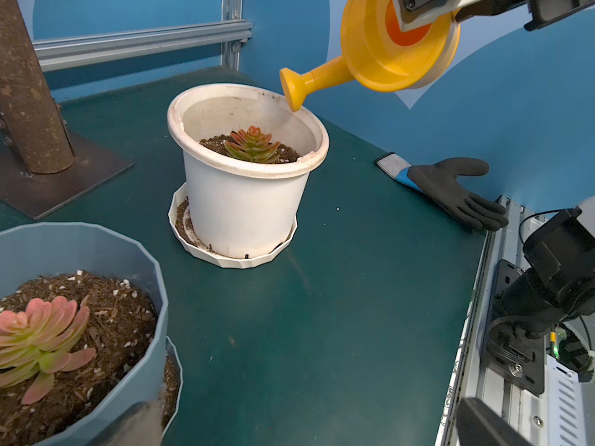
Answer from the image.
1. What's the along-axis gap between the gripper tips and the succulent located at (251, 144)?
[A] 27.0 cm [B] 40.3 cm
[A] 27.0 cm
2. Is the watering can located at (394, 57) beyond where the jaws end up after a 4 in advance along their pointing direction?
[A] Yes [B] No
[A] Yes
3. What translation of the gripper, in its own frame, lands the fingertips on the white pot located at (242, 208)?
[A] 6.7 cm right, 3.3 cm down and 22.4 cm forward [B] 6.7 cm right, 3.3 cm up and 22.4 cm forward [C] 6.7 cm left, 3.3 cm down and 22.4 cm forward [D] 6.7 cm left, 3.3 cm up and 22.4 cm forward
[C] 6.7 cm left, 3.3 cm down and 22.4 cm forward
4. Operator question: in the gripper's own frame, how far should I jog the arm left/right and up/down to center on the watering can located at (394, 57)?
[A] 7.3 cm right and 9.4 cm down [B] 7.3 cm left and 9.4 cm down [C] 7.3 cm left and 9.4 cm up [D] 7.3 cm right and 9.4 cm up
[D] 7.3 cm right and 9.4 cm up
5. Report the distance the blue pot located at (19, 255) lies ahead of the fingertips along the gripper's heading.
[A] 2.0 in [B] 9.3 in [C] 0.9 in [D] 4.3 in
[D] 4.3 in
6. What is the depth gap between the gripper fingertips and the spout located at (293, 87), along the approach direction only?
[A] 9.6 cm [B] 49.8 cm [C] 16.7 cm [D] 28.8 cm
[D] 28.8 cm
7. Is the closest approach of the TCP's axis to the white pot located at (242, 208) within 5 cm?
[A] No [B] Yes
[A] No
